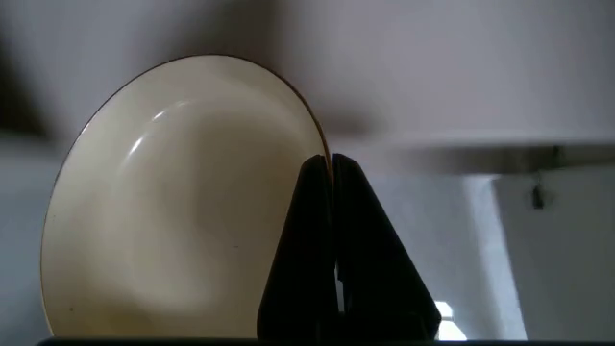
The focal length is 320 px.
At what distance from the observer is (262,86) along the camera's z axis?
0.474ft

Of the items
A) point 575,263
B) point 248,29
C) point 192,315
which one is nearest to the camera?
point 192,315

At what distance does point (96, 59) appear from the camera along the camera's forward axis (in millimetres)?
219

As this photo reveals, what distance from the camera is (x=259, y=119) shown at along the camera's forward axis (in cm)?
14.9

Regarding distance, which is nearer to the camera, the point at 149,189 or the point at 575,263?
the point at 149,189

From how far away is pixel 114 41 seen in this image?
0.22m

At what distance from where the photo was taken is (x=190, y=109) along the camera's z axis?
0.16m

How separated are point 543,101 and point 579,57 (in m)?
0.03

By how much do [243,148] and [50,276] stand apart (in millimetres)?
103

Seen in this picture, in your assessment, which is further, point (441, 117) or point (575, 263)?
point (575, 263)

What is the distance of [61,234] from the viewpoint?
0.15m

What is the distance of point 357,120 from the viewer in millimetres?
187

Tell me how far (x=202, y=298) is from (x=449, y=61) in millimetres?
182

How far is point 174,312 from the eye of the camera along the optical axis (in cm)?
14.4

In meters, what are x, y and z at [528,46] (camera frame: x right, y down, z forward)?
(0.122, -0.068, 0.172)

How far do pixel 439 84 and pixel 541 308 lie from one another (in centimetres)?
33.4

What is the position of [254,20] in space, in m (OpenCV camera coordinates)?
(-0.034, -0.096, 0.201)

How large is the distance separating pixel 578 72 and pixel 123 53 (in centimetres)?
27.8

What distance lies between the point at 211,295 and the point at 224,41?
154 mm

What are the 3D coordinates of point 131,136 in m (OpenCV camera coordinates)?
(-0.089, -0.017, 0.158)

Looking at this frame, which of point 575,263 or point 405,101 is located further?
point 575,263

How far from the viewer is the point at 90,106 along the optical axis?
21.8 centimetres

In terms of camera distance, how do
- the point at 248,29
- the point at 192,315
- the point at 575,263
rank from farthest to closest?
1. the point at 575,263
2. the point at 248,29
3. the point at 192,315
